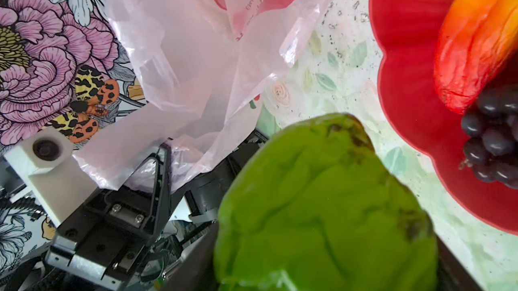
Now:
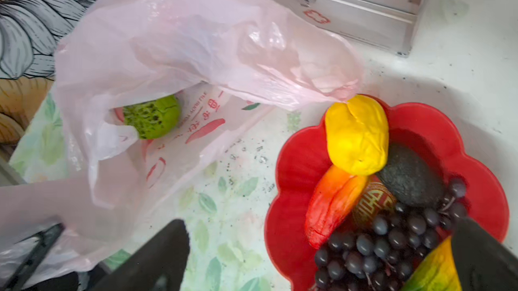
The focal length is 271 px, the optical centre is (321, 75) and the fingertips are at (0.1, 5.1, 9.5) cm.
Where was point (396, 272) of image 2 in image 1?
out of view
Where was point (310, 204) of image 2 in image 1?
[436, 58]
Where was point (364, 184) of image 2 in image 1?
out of view
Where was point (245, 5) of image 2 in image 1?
out of view
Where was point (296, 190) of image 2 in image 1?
[411, 42]
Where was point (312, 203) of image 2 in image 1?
[439, 55]
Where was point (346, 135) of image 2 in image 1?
out of view
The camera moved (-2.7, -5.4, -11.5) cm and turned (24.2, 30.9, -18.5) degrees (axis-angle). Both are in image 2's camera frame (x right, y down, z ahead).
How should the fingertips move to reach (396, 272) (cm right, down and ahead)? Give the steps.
Match in image 1: out of view, so can't triangulate
Estimated depth ≈ 27.9 cm
Right of the camera ≈ 7.8 cm
Down from the camera ≈ 18.9 cm
Offset = (right, down, depth) − fingertips = (7.8, 18.9, 27.9) − (0.1, 5.1, 9.5) = (7.7, 13.8, 18.4) cm
Between the fingers? no
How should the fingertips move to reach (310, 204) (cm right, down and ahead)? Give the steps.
Match in image 1: (436, 58)
Lens distortion: small
With the camera's turn undone = (436, 58) rotated by (-24.2, -30.9, 18.5) degrees = (267, 189)
Disparity in x = 267 − 310 = -43 px
Pixels from centre = 267 − 321 = -54 px
Depth = (focal length × move right − pixels from centre × move ahead) / disparity = (271 × (-2.7) − (-54) × (-11.5)) / (-43) = (-731.7 − 621) / (-43) = -1352.7 / (-43) = 31.5 cm
Right of the camera ≈ -1.3 cm
Down from the camera ≈ 13.9 cm
Offset = (right, down, depth) − fingertips = (-1.3, 13.9, 31.5) − (0.1, 5.1, 9.5) = (-1.4, 8.8, 22.0) cm
Between the fingers? no
